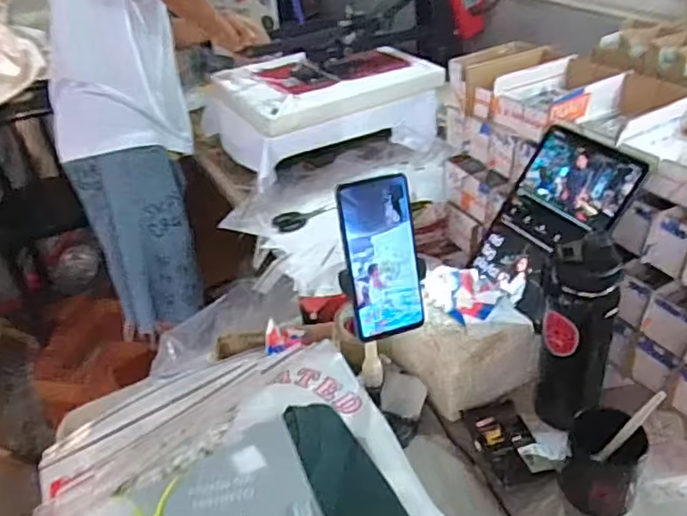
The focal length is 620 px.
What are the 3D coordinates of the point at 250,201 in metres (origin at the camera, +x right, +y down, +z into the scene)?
(-0.222, -0.135, 1.486)

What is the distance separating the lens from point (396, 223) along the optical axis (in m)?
0.631

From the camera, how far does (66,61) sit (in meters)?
1.348

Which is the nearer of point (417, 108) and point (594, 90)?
point (594, 90)

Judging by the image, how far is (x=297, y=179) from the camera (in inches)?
61.42

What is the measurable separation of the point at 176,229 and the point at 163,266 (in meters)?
0.102

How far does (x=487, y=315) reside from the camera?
82.8cm

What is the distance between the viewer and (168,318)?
5.179 ft

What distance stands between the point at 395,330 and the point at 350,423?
10.8 cm

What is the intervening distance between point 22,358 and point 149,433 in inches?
76.35

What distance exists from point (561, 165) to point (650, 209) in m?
0.127

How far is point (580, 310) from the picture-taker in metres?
0.703

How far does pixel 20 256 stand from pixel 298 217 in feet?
5.303

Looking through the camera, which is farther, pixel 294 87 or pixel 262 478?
pixel 294 87

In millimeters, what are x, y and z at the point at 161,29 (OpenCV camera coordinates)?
(-420, -527, 1436)

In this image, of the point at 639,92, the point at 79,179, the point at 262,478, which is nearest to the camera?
the point at 262,478

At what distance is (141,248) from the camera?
4.951 feet

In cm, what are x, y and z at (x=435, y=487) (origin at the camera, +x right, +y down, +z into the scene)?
(11.0, 27.5, 74.3)

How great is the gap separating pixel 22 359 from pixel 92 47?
61.84 inches

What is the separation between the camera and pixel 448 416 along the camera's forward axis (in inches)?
32.21

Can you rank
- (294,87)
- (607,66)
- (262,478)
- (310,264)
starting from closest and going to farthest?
(262,478), (607,66), (310,264), (294,87)

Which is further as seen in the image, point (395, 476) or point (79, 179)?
point (79, 179)

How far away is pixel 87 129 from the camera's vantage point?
138.6cm
